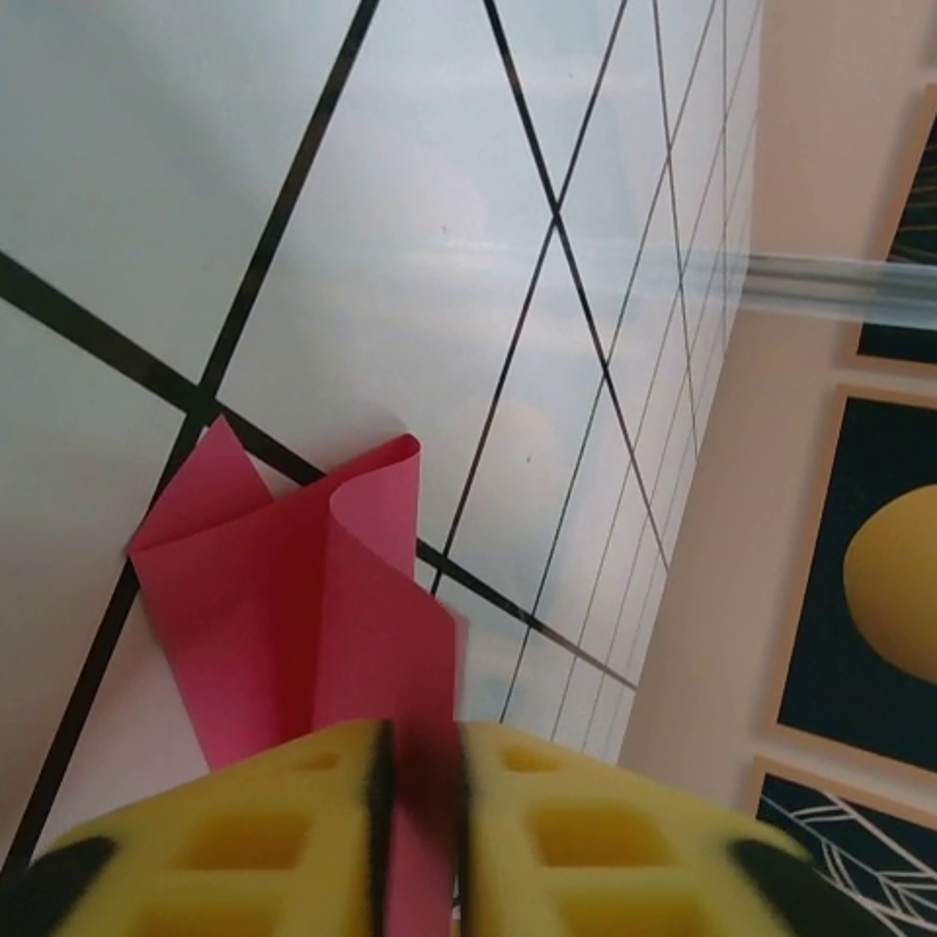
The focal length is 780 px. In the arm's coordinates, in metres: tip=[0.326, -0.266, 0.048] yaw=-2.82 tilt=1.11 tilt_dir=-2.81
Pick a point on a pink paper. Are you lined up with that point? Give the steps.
Pink paper: pixel (278, 625)
Going straight down, the gripper lands at: (192, 667)
Gap right in the image ~ 0.014 m
Gap up in the image ~ 0.000 m
Image right, in the arm's axes = (cos(yaw), sin(yaw)) = (cos(-2.82), sin(-2.82)) = (-0.949, -0.316)
Image up, in the arm's axes = (-sin(yaw), cos(yaw)) = (0.316, -0.949)
Move = gap right * image right + gap up * image up = 0.014 * (-0.949, -0.316) + 0.000 * (0.316, -0.949) = (-0.013, -0.004) m
Target = tip + move = (0.326, -0.266) + (-0.013, -0.004) = (0.313, -0.270) m
Length of the move = sqrt((-0.013)**2 + (-0.004)**2) = 0.014 m
Lined up (within 0.02 m)? 0.014 < 0.02, so yes
